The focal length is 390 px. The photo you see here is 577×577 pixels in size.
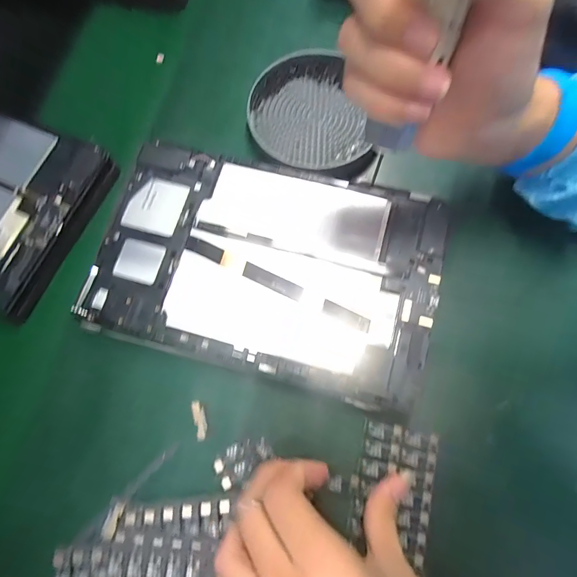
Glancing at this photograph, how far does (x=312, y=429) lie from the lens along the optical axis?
0.887ft

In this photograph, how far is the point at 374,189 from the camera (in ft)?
0.97

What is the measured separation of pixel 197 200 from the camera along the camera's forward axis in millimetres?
299

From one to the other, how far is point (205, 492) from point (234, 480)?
0.064 feet

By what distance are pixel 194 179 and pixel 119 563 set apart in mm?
265

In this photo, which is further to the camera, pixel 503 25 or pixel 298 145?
pixel 298 145

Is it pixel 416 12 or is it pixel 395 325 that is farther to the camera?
pixel 395 325

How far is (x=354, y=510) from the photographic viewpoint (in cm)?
25.5

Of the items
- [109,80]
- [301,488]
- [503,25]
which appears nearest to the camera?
[503,25]

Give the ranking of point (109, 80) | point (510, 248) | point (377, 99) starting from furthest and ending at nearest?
point (109, 80)
point (510, 248)
point (377, 99)

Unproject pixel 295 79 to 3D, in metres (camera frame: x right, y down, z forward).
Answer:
(0.006, -0.184, 0.343)

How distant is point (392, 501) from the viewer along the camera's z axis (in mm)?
238

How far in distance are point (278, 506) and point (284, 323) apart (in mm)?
112

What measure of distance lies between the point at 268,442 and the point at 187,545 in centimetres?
7.8

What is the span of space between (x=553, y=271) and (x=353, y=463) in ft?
0.70

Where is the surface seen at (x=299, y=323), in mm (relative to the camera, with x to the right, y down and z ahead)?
(7, 24, 268)

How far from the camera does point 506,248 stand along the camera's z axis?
0.32m

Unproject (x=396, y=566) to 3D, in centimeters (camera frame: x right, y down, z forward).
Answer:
(5.7, 14.7, 20.6)

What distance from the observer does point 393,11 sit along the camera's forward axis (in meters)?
0.15

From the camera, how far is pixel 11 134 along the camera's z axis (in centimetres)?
32.4

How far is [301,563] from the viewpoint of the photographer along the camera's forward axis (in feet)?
0.60

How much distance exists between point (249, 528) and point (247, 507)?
0.01 metres

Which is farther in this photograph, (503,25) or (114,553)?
(114,553)
